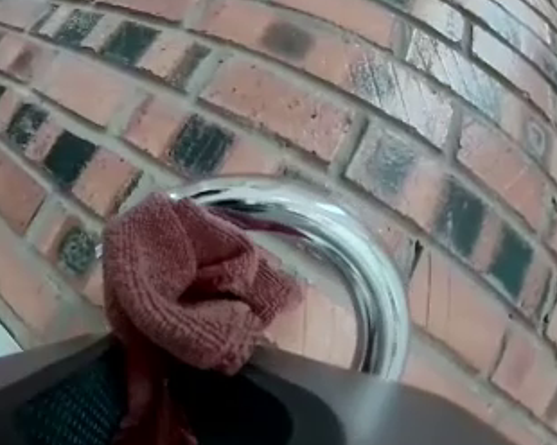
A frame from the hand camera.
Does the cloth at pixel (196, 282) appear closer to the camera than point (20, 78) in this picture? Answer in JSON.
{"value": true}
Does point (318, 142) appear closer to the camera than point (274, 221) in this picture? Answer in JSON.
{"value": false}
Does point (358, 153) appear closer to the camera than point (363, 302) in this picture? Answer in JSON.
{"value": false}
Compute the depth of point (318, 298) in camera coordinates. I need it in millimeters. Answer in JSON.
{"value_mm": 196}
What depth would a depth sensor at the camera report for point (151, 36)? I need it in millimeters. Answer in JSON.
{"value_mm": 197}
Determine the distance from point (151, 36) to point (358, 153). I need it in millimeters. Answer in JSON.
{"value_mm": 205}
